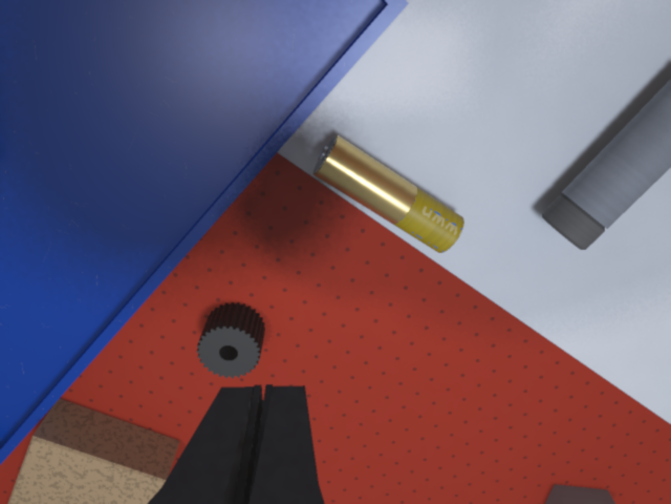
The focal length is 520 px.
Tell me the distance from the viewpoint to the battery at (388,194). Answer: 6.2 inches
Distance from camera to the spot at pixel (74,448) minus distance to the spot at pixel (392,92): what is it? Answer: 1.3 inches
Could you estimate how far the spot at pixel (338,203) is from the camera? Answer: 6.8 inches
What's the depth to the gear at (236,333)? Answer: 6.9 inches
